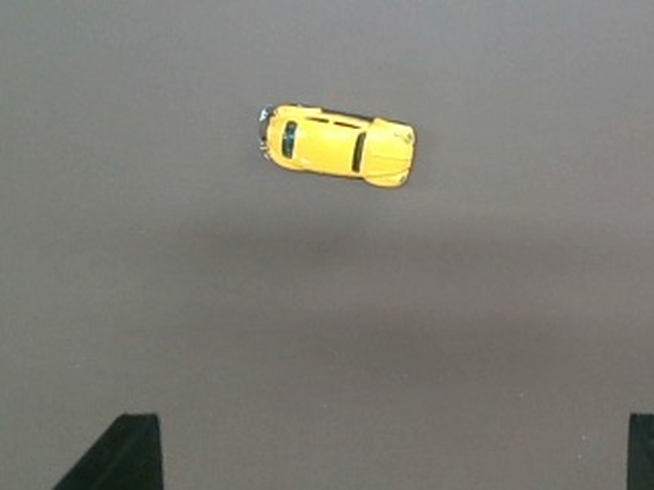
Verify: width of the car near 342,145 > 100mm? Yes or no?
No.
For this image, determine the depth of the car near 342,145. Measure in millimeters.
554mm.
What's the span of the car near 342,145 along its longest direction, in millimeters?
109mm.
